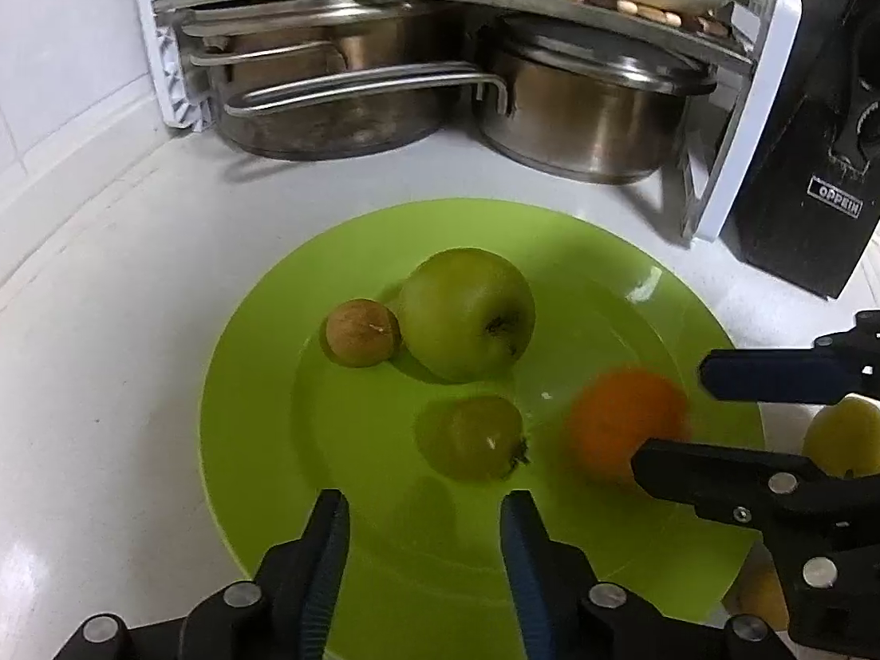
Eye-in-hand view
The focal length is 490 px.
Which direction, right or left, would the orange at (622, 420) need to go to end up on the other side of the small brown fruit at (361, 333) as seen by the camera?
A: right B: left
B: left

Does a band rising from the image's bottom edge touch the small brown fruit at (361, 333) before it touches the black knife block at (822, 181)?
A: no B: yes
B: yes

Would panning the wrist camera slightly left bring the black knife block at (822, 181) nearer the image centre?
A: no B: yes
A: no

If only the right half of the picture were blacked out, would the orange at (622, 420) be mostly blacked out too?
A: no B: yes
B: yes

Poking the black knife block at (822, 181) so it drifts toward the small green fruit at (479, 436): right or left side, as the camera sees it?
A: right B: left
A: right

